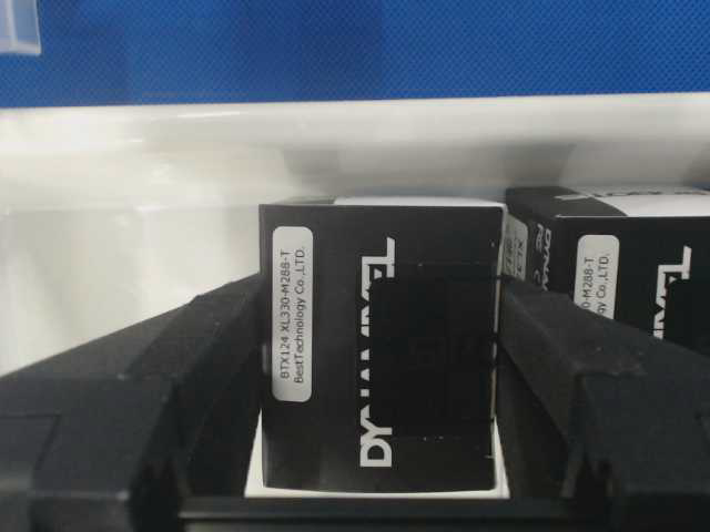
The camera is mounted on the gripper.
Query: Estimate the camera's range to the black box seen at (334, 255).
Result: 14.0 cm.
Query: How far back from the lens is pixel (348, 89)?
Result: 18.8 cm.
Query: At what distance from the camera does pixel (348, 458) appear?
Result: 14.6 cm.
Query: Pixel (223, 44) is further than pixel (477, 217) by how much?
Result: 4.9 cm.
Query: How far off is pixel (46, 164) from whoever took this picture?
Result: 17.7 cm.
